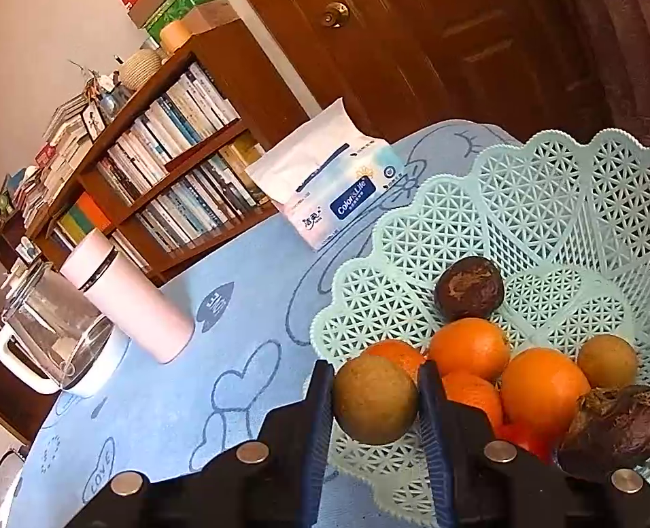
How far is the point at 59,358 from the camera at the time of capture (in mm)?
512

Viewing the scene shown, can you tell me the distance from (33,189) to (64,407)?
4.905 ft

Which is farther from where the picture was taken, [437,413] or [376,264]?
[376,264]

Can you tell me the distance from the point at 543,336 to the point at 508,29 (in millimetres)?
993

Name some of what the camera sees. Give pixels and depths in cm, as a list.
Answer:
- basket (648, 246): 16.3 cm

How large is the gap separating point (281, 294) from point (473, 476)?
1.084 ft

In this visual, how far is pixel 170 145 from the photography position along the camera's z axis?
4.125 feet

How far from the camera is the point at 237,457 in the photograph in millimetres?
76

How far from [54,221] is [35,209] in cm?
15.4

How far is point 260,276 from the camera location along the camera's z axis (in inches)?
17.89

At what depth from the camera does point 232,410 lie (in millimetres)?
310

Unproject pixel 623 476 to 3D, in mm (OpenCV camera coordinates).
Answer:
(56, 42, 58)

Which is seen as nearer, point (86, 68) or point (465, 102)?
point (465, 102)

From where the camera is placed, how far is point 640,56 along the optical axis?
487mm

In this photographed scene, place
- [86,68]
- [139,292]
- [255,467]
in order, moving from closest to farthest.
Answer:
1. [255,467]
2. [139,292]
3. [86,68]

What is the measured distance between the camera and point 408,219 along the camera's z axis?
0.860ft

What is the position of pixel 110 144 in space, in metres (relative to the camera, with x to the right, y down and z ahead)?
(-0.768, -0.419, 1.303)

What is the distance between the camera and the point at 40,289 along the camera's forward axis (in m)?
0.50
